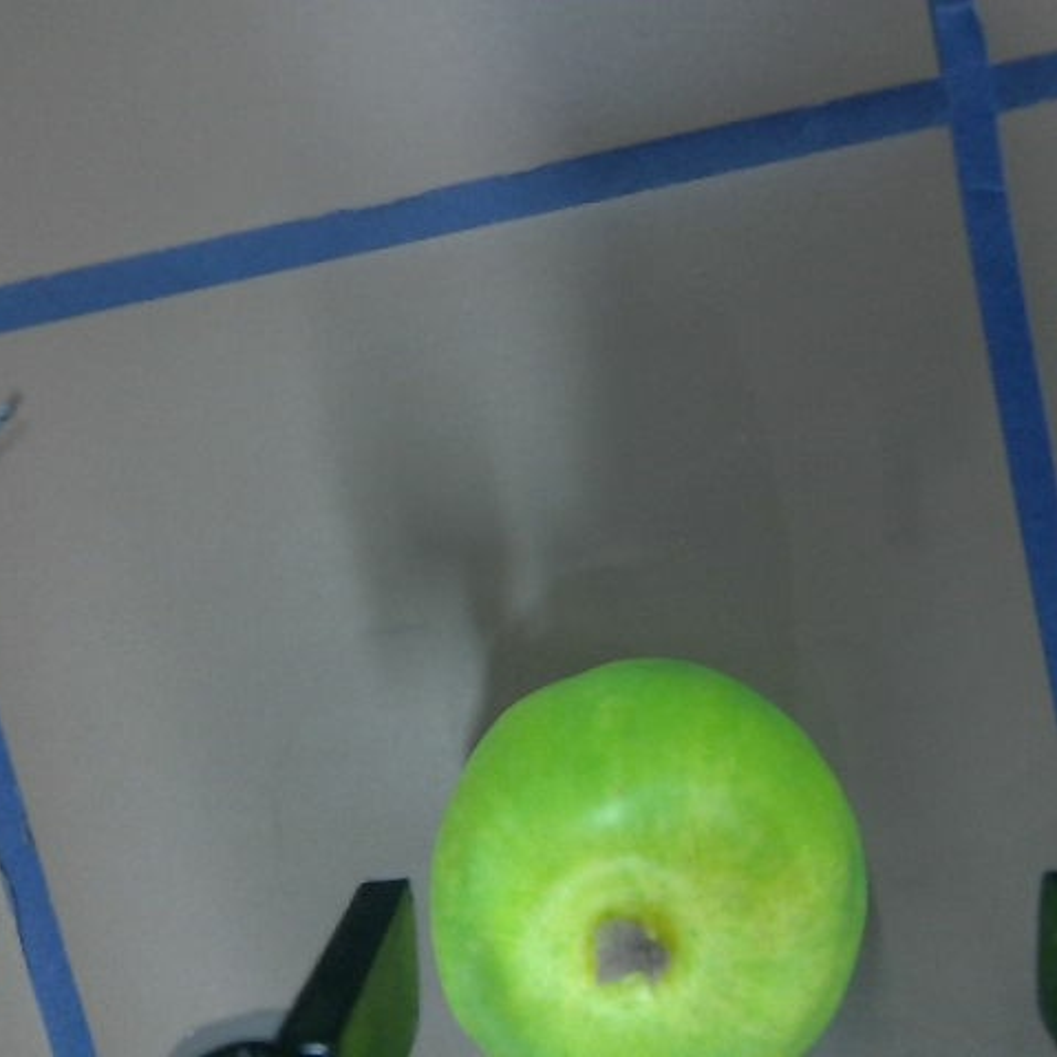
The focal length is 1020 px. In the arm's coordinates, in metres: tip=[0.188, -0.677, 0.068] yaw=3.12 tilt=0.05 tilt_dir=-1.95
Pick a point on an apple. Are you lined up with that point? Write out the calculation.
Apple: pixel (647, 881)
Where the gripper would land: (719, 894)
Error right in the image ≈ -0.011 m
Error up in the image ≈ 0.003 m
Image right, in the arm's axes = (cos(yaw), sin(yaw)) = (cos(3.12), sin(3.12)) = (-1.000, 0.022)
Image up, in the arm's axes = (-sin(yaw), cos(yaw)) = (-0.022, -1.000)
Move = error right × image right + error up × image up = -0.011 × (-1.000, 0.022) + 0.003 × (-0.022, -1.000) = (0.011, -0.003) m
New position = tip + move = (0.188, -0.677) + (0.011, -0.003) = (0.199, -0.680) m
Length of the move = √(0.011² + (-0.003)²) = 0.011 m
Lined up (within 0.02 m)? 0.011 < 0.02, so yes
